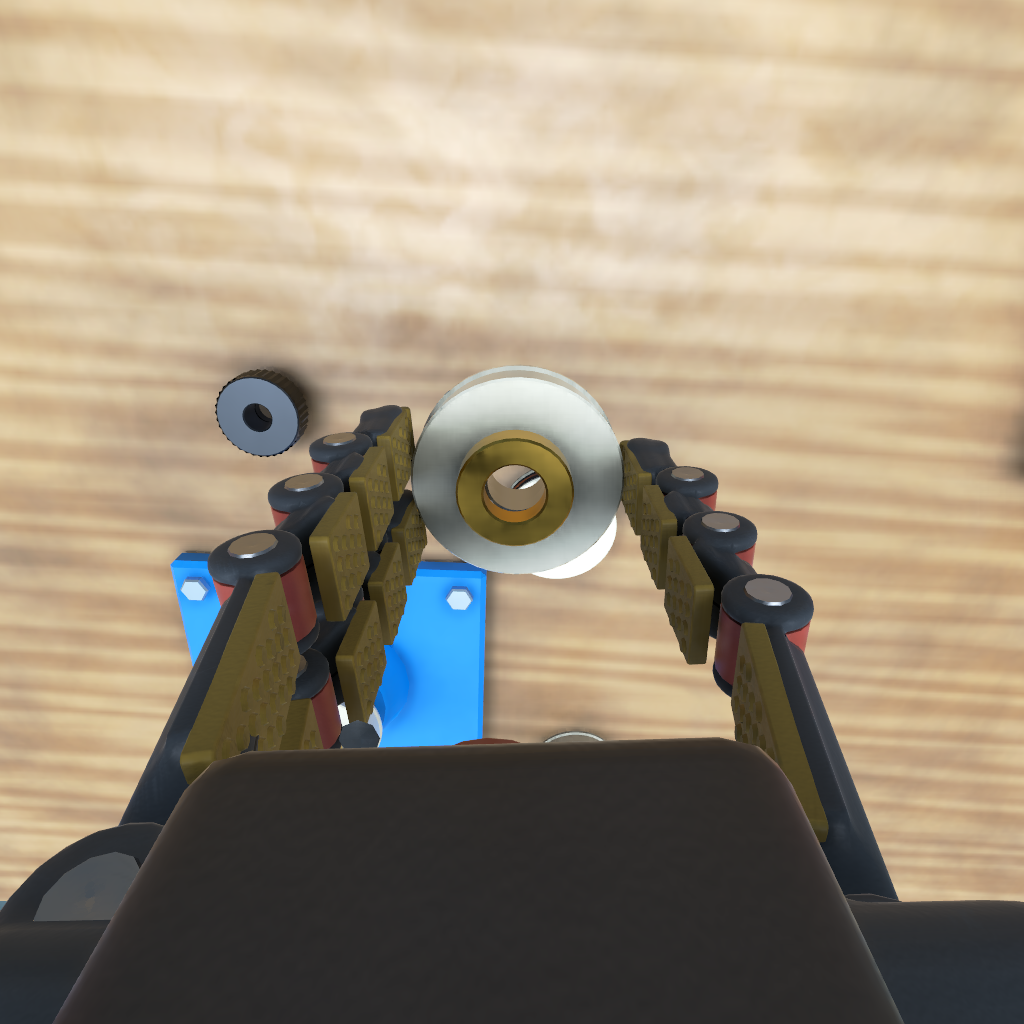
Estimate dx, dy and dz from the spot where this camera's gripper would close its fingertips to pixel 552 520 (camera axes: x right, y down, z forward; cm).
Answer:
(0.9, 0.5, 0.3)

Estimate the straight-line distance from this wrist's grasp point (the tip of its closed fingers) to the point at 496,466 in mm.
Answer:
11

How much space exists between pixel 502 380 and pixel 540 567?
0.189ft

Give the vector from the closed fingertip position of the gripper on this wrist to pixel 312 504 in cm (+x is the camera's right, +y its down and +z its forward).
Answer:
(-4.0, 0.1, -4.8)

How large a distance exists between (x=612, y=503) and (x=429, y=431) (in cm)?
5.5

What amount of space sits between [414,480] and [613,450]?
56mm

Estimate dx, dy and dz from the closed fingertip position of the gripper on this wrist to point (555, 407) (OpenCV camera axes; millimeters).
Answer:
(10, -25, -2)

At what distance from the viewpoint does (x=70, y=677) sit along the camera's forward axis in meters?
0.385

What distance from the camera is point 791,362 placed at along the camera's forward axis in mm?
301

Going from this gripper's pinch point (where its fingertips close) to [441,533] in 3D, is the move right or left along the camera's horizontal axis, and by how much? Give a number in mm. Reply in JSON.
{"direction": "left", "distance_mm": 22}

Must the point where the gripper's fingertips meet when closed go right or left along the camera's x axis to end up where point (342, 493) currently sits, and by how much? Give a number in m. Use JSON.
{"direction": "left", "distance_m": 0.035}

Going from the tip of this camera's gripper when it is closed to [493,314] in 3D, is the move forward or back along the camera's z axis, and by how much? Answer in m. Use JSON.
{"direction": "forward", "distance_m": 0.123}

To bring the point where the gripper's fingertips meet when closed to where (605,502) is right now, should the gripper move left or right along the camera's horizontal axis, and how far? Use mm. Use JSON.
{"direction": "right", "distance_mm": 25}

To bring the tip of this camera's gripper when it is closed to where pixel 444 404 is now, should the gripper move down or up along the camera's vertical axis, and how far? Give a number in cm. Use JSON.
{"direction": "up", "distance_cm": 2.6}

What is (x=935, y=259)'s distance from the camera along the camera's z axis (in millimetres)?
281

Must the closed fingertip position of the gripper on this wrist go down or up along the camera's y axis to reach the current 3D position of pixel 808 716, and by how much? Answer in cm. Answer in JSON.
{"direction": "down", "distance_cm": 3.0}

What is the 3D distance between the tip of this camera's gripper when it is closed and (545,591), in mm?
195

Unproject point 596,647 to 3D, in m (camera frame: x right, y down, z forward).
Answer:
(0.050, 0.081, 0.373)

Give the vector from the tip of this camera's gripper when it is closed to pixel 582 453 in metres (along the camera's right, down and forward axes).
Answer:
(0.018, -0.013, 0.003)

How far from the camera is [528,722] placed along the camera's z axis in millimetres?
399
